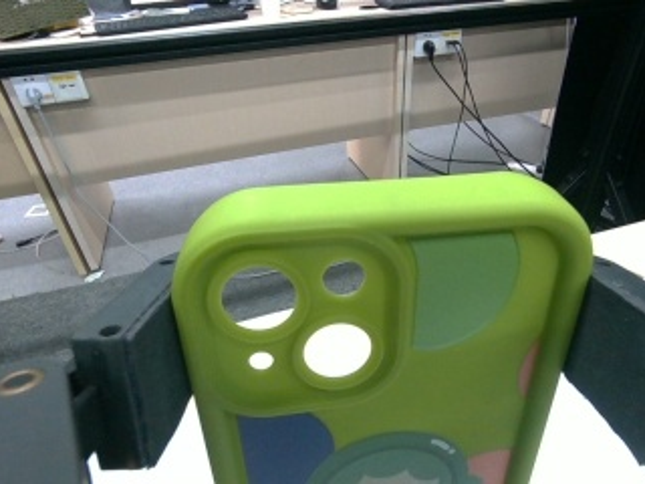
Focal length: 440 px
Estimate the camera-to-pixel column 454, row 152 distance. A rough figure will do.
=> About 2.2m.
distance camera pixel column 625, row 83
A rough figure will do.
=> About 1.2m.
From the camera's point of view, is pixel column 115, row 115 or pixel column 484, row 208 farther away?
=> Pixel column 115, row 115.
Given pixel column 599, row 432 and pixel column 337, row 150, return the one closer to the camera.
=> Pixel column 599, row 432.
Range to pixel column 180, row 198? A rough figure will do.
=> About 2.0m.
